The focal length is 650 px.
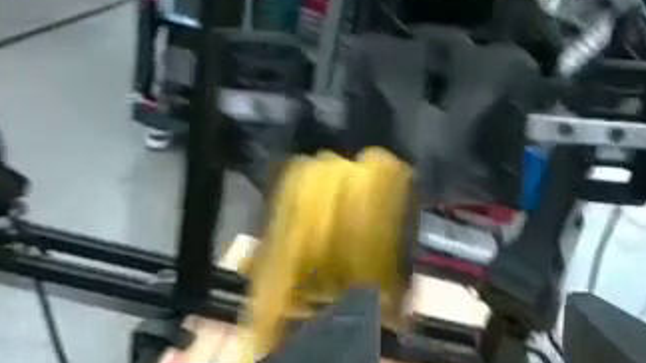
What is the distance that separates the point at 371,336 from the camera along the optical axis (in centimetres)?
8.7

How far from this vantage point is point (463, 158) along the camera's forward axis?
19.2 centimetres

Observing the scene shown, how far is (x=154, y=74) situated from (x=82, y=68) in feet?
2.810

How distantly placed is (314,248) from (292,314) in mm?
15

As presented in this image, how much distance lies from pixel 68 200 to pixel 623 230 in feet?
5.843

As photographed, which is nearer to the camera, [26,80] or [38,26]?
[26,80]

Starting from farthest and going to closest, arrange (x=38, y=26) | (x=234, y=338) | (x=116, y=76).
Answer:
(x=38, y=26)
(x=116, y=76)
(x=234, y=338)

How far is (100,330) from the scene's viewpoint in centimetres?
178.4

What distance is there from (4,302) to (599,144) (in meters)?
1.874

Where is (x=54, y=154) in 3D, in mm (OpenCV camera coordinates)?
(-984, -97, 2576)

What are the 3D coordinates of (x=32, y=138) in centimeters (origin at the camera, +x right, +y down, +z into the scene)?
(-109.6, -16.1, 266.2)

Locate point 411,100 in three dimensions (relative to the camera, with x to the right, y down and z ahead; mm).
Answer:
(31, -27, 219)

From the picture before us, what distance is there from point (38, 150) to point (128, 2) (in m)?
2.238

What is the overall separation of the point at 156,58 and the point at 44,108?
597 mm

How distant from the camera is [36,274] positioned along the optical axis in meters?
0.759

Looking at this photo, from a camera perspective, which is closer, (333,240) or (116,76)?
(333,240)

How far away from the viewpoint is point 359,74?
0.240 m

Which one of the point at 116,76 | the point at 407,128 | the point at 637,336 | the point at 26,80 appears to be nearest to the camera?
the point at 637,336

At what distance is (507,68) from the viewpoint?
0.740 ft

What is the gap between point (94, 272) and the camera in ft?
2.505

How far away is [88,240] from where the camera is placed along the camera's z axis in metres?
0.813

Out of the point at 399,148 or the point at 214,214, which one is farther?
the point at 214,214

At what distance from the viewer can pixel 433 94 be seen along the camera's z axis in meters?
0.223
